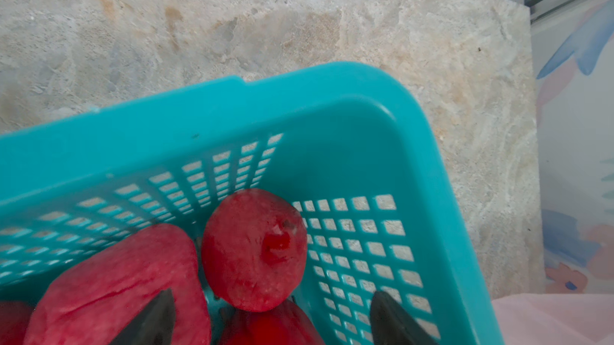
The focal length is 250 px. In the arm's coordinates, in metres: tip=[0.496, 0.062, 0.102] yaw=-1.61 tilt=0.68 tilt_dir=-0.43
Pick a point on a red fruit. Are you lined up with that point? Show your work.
Red fruit: at (254, 235)
Going straight down, the gripper lands at: (262, 282)
Offset right in the picture ≈ -0.005 m
Offset up in the picture ≈ 0.021 m
Picture right, in the arm's axes = (cos(yaw), sin(yaw)) = (cos(-1.61), sin(-1.61)) = (-0.039, -0.999)
Picture up, in the arm's axes = (-sin(yaw), cos(yaw)) = (0.999, -0.039)
Move = offset right × picture right + offset up × picture up = -0.005 × (-0.039, -0.999) + 0.021 × (0.999, -0.039) = (0.021, 0.004) m
New position = tip + move = (0.496, 0.062) + (0.021, 0.004) = (0.517, 0.066) m
Length of the move = √(0.021² + 0.004²) = 0.021 m
Lined up (within 0.02 m)? 0.021 ≥ 0.02, so no
